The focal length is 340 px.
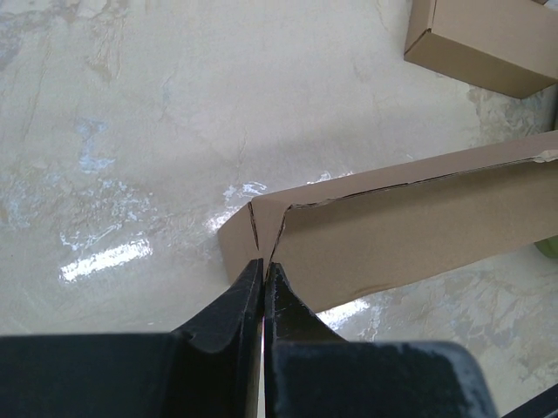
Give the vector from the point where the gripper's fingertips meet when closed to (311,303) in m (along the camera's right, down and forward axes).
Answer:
(0.027, 0.040, 0.092)

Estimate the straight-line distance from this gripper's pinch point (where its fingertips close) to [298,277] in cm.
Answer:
9.4

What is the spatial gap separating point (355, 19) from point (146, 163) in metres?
0.30

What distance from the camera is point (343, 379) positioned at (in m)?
0.03

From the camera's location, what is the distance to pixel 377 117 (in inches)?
15.88

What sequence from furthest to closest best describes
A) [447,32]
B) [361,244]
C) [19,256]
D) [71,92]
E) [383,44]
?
[383,44]
[447,32]
[71,92]
[19,256]
[361,244]

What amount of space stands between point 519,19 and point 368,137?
22.9 centimetres

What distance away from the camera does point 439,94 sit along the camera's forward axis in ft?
1.40

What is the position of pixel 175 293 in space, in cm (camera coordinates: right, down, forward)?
(-10.7, 8.1, 33.3)

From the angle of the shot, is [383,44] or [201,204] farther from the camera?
[383,44]

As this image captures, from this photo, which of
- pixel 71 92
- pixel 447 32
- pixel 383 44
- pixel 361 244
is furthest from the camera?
pixel 383 44

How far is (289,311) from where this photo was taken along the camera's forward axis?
0.09 m

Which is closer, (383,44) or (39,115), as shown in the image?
(39,115)

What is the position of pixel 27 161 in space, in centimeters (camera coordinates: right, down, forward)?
(-24.4, -4.8, 31.9)

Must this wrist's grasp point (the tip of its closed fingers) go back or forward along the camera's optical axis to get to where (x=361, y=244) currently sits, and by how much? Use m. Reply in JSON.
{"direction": "forward", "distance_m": 0.099}

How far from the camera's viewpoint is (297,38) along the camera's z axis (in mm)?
393

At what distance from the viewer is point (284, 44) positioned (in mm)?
389

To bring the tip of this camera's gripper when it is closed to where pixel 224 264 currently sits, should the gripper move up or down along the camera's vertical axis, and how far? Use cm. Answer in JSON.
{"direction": "down", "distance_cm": 2.9}

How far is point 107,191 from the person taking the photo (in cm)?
33.1

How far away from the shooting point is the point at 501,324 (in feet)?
1.33

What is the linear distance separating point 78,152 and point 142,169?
61mm

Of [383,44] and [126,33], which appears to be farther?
[383,44]

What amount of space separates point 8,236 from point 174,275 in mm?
153

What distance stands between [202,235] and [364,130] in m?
0.22

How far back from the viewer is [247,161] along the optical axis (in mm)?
364

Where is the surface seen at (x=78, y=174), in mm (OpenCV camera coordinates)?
(-201, -36, 327)

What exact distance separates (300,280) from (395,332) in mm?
197
